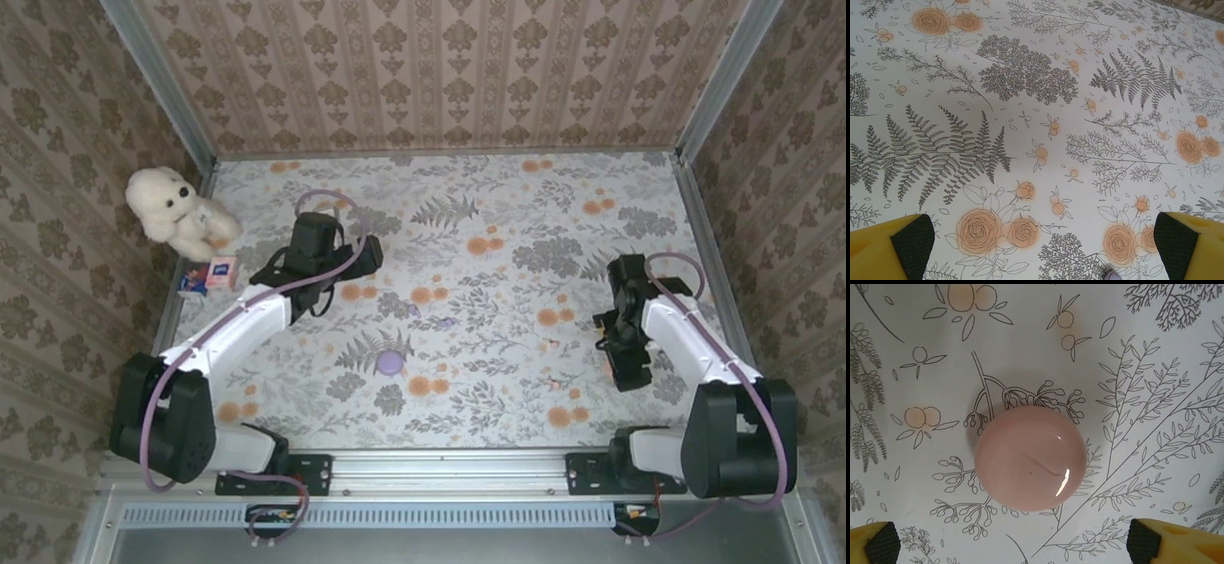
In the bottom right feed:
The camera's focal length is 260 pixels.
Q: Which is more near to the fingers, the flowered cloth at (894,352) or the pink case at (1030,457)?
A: The pink case.
